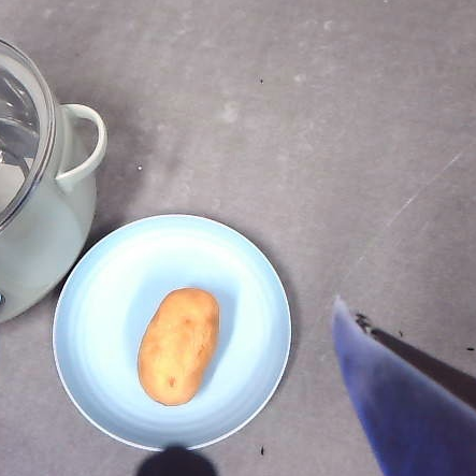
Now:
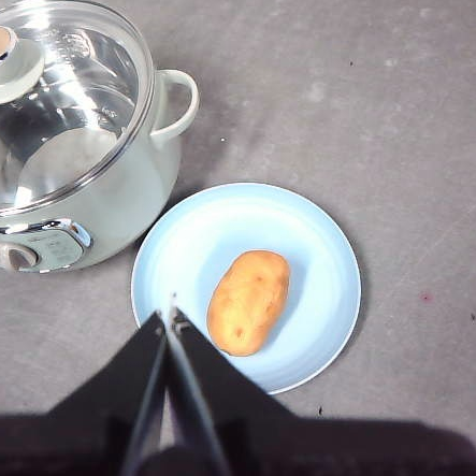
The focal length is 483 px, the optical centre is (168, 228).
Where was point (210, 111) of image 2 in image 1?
[124, 138]
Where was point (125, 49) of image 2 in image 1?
[20, 82]
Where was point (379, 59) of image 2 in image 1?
[288, 75]
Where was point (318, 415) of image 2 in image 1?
[260, 455]
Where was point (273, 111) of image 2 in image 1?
[189, 134]
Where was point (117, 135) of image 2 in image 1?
[24, 173]
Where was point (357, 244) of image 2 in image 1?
[282, 269]
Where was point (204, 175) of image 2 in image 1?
[124, 207]
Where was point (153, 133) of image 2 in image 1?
[59, 177]
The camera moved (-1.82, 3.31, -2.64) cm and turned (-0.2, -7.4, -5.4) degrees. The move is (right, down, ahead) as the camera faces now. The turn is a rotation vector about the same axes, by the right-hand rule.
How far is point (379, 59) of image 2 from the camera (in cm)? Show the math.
Match in image 1: (288, 75)
Lens distortion: small
Corrected for the turn = (288, 75) rotated by (0.2, 7.4, 5.4) degrees = (372, 82)
Parallax in y = 82 - 59 = 23 px
Pixels from centre = 82 - 228 = -146 px
Depth = (focal length × move down - pixels from centre × move ahead) / parallax = (483 × 3.31 - (-146) × (-2.64)) / 23 = (1598.73 - 385.44) / 23 = 1213.29 / 23 = 52.8 cm
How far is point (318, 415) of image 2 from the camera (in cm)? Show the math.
Match in image 1: (260, 455)
Lens distortion: small
Corrected for the turn = (260, 455) rotated by (0.2, 7.4, 5.4) degrees = (304, 471)
Parallax in y = 471 - 415 = 56 px
Pixels from centre = 471 - 228 = 243 px
Depth = (focal length × move down - pixels from centre × move ahead) / parallax = (483 × 3.31 - 243 × (-2.64)) / 56 = (1598.73 - (-641.52)) / 56 = 2240.25 / 56 = 40.0 cm
